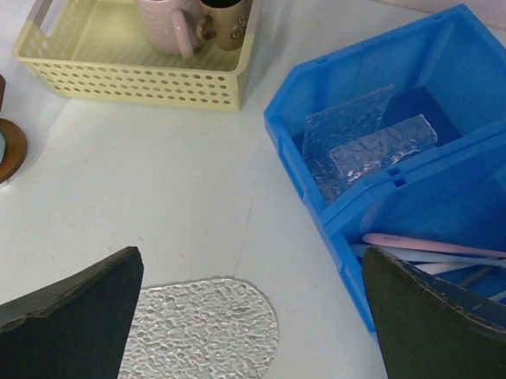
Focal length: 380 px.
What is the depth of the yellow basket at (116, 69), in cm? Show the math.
Physical size ≈ 29.3 cm
Opposite edges: (15, 55), (250, 55)
Apparent size = 250 - 15 = 235 px
Distance from the camera = focal length * physical size / apparent size = 380 * 29.3 / 235 = 47.4 cm
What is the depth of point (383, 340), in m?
0.125
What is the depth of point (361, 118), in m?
0.415
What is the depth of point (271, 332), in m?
0.392
